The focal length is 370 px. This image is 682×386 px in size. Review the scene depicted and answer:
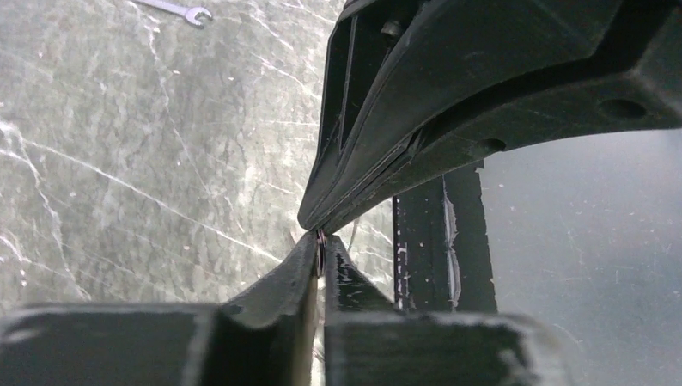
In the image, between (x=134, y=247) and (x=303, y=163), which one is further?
(x=303, y=163)

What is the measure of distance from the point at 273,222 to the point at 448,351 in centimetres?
38.9

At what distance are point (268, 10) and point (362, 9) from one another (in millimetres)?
489

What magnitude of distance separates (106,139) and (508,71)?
1.479 ft

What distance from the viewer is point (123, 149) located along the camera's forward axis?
0.410 metres

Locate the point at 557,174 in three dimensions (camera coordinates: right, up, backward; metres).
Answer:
(0.303, 0.025, -0.517)

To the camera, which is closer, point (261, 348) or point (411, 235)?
point (261, 348)

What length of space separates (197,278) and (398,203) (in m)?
0.240

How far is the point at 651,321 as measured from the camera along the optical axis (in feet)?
1.488

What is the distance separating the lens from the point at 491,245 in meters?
0.450

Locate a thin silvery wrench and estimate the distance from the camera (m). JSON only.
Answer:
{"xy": [160, 5], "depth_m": 0.499}

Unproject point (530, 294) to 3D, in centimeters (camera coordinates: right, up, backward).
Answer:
(22.4, -12.0, -43.5)

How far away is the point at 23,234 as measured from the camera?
0.356 meters

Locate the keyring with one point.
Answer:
(319, 244)

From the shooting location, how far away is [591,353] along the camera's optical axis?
42.1cm

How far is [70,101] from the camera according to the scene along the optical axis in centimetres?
41.9

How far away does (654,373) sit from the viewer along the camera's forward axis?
42.7 centimetres

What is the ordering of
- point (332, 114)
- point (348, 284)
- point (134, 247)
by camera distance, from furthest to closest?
point (134, 247) → point (332, 114) → point (348, 284)

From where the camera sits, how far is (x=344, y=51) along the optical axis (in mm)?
134
